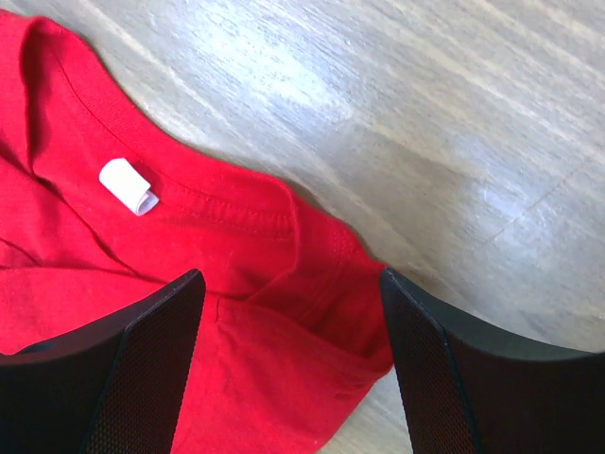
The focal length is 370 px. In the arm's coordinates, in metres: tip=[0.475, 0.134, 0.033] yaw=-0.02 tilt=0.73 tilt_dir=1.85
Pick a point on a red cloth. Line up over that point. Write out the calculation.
Red cloth: at (293, 347)
Going straight down, the gripper lands at: (295, 271)
Gap right in the picture ~ -0.002 m
Gap up in the picture ~ -0.035 m
Picture right, in the arm's axes = (cos(yaw), sin(yaw)) = (cos(-0.02), sin(-0.02)) = (1.000, -0.020)
Picture up, in the arm's axes = (-sin(yaw), cos(yaw)) = (0.020, 1.000)
Move = gap right * picture right + gap up * picture up = -0.002 * (1.000, -0.020) + (-0.035) * (0.020, 1.000) = (-0.003, -0.035) m
Target = tip + move = (0.475, 0.134) + (-0.003, -0.035) = (0.472, 0.099) m
Distance to move = sqrt((-0.003)**2 + (-0.035)**2) = 0.035 m
Lined up before the move (within 0.02 m)? 0.035 >= 0.02, so no
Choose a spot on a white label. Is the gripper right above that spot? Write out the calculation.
White label: at (118, 177)
Going straight down, the gripper lands at: (295, 271)
Gap right in the picture ~ -0.082 m
Gap up in the picture ~ 0.040 m
Picture right, in the arm's axes = (cos(yaw), sin(yaw)) = (cos(-0.02), sin(-0.02)) = (1.000, -0.020)
Picture up, in the arm's axes = (-sin(yaw), cos(yaw)) = (0.020, 1.000)
Move = gap right * picture right + gap up * picture up = -0.082 * (1.000, -0.020) + 0.040 * (0.020, 1.000) = (-0.081, 0.042) m
Target = tip + move = (0.475, 0.134) + (-0.081, 0.042) = (0.394, 0.176) m
Distance to move = sqrt((-0.081)**2 + 0.042**2) = 0.091 m
Lined up (within 0.02 m)? 0.091 >= 0.02, so no
